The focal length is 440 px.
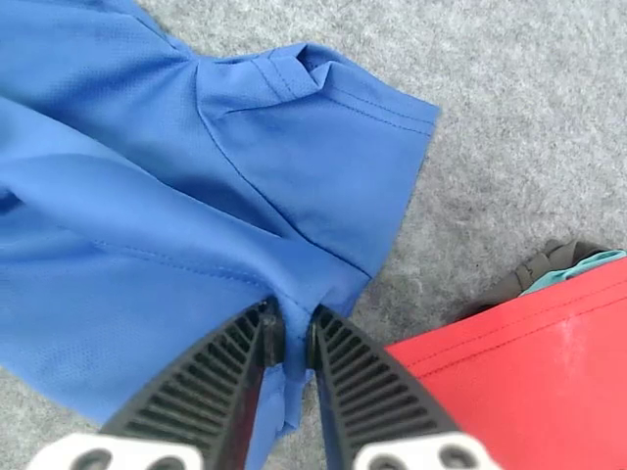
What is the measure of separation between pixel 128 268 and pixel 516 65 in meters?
0.235

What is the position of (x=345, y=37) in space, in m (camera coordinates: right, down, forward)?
(0.019, -0.102, 0.237)

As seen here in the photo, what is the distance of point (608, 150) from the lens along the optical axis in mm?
268

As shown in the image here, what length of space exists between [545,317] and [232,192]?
5.59 inches

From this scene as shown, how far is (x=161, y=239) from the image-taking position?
161 mm

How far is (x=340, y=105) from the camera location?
7.98 inches

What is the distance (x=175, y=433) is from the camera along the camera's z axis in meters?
0.082

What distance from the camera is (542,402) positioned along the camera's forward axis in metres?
0.187

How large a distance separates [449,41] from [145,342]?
0.720ft

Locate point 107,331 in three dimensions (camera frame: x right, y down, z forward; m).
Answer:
(-0.077, 0.038, 0.170)

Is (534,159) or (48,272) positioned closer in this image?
(48,272)

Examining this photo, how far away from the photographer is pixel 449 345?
18.8cm

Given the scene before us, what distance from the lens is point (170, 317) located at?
0.564ft

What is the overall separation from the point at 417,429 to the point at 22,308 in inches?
6.03

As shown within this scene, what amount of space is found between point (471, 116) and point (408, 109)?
2.42 inches

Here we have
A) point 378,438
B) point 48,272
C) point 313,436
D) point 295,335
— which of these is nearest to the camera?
point 378,438

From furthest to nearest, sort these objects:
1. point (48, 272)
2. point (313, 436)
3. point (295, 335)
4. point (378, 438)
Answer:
point (313, 436) > point (48, 272) > point (295, 335) > point (378, 438)

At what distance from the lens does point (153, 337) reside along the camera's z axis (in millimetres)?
171

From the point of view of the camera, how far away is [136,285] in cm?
17.2

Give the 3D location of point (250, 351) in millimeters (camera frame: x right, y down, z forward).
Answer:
(-15, 30, 110)

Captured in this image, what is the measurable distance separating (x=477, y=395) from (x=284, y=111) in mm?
146

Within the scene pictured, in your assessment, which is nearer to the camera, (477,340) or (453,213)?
(477,340)

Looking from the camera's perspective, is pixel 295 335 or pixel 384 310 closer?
pixel 295 335
